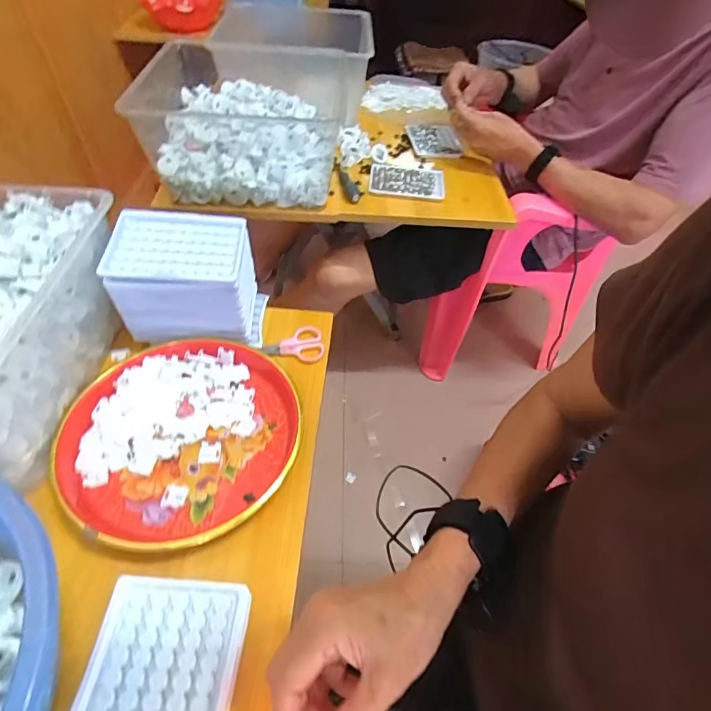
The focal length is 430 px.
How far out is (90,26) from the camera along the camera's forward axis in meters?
1.129

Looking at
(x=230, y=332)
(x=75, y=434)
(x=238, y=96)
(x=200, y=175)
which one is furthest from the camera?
(x=238, y=96)

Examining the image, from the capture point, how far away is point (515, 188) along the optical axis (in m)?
0.894

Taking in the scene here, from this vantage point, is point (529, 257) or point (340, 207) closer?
point (340, 207)

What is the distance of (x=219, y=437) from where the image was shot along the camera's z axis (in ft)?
1.411

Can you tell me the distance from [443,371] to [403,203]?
1.643ft

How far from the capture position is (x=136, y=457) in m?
0.410

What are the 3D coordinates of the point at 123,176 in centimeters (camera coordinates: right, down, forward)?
(-63.6, -49.1, 119.3)

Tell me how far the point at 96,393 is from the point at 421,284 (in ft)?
2.123

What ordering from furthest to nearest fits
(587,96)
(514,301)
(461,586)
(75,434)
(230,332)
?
(514,301) > (587,96) > (230,332) > (75,434) > (461,586)

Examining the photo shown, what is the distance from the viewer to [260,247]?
1.252 m

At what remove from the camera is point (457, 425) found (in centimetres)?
106.3

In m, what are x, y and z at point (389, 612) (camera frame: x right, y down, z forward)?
(0.020, 0.153, 0.256)

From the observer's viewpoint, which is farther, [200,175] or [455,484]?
[455,484]

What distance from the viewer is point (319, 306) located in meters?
0.903

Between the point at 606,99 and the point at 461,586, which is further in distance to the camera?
the point at 606,99

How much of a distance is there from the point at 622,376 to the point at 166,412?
400mm

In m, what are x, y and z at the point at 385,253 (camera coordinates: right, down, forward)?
(0.062, -0.209, 0.894)

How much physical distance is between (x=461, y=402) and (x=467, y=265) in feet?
1.223

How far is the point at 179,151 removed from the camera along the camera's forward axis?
0.678m

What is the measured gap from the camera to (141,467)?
0.404 meters

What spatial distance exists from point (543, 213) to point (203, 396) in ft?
2.129

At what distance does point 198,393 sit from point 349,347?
700 mm
